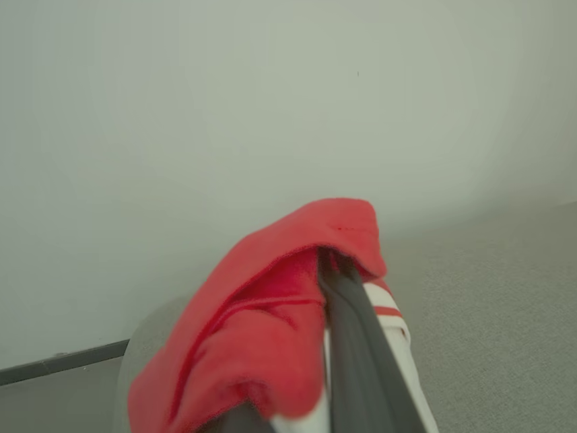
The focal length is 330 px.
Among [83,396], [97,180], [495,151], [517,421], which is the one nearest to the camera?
[517,421]

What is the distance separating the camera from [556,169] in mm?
961

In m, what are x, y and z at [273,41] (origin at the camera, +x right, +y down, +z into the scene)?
(-0.024, -0.287, 0.545)

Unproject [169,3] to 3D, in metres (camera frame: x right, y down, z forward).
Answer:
(-0.172, -0.308, 0.478)

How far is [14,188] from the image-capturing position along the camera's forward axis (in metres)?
0.544

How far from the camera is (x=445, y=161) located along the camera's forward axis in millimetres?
802

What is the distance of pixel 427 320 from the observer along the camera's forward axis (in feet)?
1.374

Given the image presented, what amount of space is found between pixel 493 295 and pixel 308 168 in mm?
405

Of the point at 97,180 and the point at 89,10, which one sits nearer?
the point at 89,10

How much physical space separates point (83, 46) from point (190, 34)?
152 millimetres

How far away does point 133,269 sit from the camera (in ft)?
2.295

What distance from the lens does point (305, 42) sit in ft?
1.833

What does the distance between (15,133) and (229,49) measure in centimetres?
35.5

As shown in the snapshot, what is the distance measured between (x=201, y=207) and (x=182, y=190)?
0.054 metres

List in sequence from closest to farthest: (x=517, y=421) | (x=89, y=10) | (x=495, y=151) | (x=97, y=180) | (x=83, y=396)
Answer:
(x=517, y=421) < (x=89, y=10) < (x=97, y=180) < (x=83, y=396) < (x=495, y=151)

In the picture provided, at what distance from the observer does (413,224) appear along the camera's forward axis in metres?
0.881

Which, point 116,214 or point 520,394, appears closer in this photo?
point 520,394

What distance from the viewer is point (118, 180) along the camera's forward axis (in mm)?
591

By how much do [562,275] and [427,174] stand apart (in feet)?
1.270

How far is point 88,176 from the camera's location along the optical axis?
22.55 inches

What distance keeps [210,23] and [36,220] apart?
451mm

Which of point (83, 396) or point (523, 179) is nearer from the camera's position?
point (83, 396)

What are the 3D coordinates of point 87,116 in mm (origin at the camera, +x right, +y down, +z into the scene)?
(-318, -158, 524)
